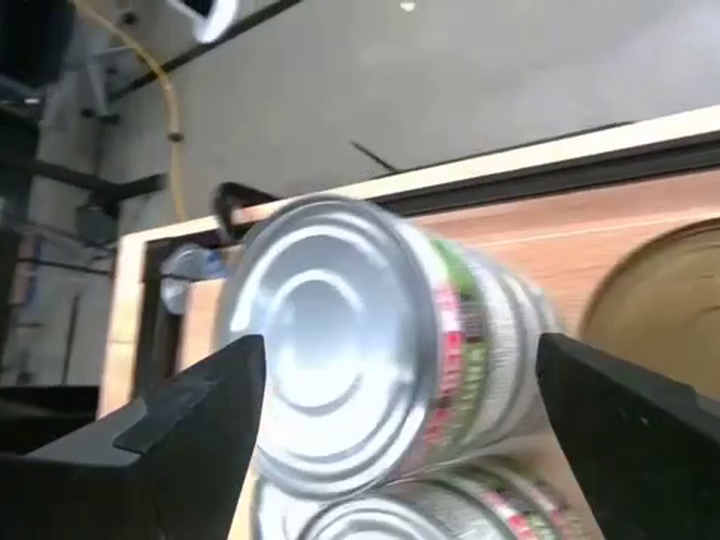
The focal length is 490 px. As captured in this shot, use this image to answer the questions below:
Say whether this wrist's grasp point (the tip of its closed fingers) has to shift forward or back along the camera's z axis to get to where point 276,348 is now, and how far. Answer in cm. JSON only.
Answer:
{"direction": "forward", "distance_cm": 3.5}

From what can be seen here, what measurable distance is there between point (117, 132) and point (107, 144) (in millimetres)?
119

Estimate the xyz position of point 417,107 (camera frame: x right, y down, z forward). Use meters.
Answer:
(0.180, -0.507, 1.523)

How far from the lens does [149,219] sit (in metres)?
2.351

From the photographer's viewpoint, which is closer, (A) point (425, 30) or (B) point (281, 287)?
(B) point (281, 287)

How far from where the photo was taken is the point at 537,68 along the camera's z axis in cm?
131.0

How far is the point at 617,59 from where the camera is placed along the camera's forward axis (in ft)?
3.907

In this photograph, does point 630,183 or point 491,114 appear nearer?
point 630,183

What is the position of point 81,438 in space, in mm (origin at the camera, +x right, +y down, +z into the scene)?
(-36, 22, 62)

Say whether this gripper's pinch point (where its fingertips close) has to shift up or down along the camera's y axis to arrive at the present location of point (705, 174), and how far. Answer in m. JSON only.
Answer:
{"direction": "up", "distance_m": 0.080}

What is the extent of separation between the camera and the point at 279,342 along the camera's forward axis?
0.473 ft

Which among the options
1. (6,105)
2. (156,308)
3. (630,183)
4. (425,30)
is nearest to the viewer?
(630,183)

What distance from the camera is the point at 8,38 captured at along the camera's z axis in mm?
2168

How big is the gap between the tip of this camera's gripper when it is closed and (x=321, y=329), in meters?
0.036

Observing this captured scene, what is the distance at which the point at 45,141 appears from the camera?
3.032m

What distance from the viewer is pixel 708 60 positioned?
1072 millimetres

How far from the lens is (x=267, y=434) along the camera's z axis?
14.1cm

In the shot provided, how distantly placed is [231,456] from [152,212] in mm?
2485

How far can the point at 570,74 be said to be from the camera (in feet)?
4.111

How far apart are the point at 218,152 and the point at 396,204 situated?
6.048 feet

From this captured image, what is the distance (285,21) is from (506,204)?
193.7 cm

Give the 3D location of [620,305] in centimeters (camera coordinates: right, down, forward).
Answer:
(8.4, 1.1, 15.7)

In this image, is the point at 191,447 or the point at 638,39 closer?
the point at 191,447

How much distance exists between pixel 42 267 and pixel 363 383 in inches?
119.60

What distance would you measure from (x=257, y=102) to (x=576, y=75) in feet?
4.136

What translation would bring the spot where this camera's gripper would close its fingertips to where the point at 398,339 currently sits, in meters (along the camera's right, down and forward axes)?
(-0.002, -0.001, 0.012)

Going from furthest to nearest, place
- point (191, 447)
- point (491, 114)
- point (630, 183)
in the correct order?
point (491, 114)
point (630, 183)
point (191, 447)
